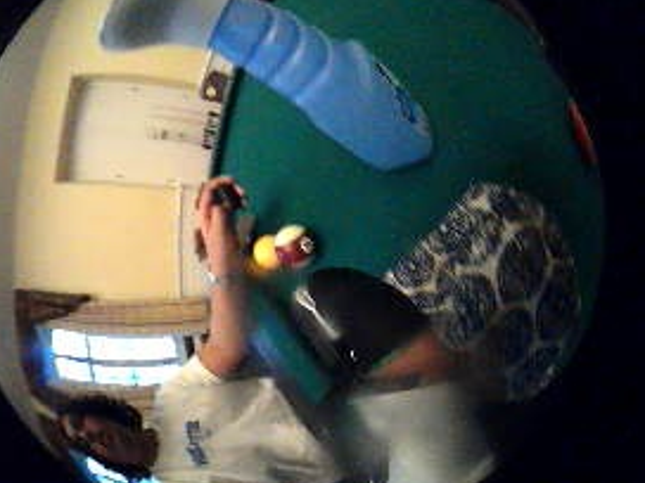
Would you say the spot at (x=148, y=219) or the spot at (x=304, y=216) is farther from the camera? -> The spot at (x=148, y=219)
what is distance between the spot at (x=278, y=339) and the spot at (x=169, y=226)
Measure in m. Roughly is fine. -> Around 2.6 meters
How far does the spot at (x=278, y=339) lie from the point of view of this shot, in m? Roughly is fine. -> Around 0.3 meters
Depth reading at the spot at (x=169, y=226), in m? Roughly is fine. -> Around 1.9 meters
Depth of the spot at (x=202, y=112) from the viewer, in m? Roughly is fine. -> Around 2.0 meters
